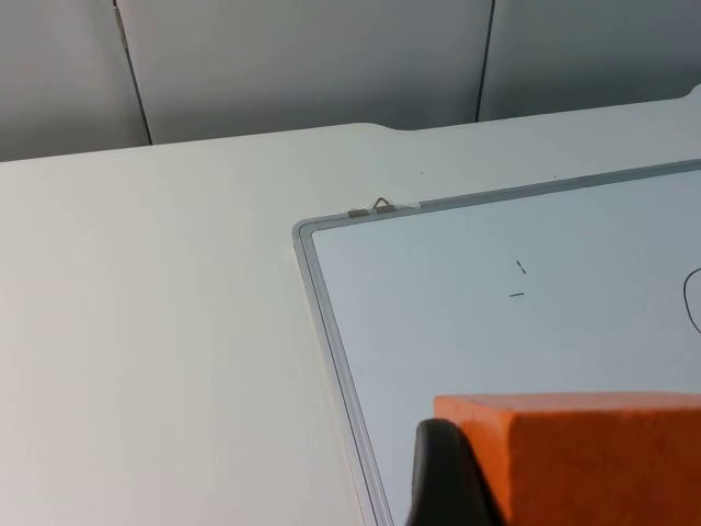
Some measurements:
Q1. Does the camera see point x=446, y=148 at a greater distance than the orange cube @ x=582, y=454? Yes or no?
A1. Yes

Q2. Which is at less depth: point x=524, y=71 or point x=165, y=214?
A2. Point x=165, y=214

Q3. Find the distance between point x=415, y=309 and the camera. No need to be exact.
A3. 550 mm

